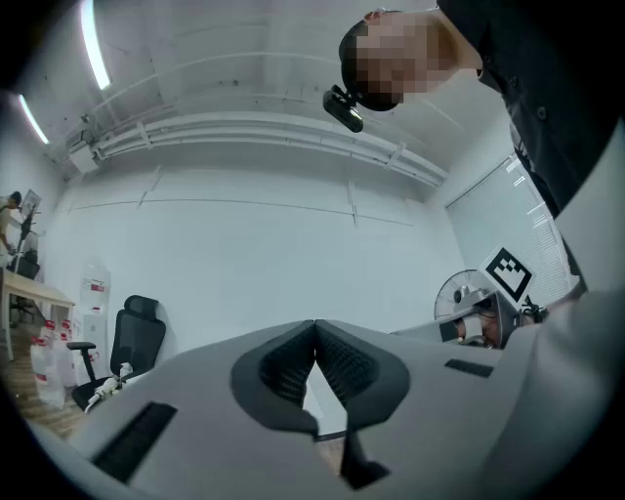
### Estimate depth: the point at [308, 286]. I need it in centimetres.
117 centimetres.

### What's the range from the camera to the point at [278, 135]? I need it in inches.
47 inches.

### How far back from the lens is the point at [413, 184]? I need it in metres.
1.95 metres.

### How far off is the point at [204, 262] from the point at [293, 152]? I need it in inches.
62 inches.

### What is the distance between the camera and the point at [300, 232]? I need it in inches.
52 inches.

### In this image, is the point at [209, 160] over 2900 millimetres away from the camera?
No.

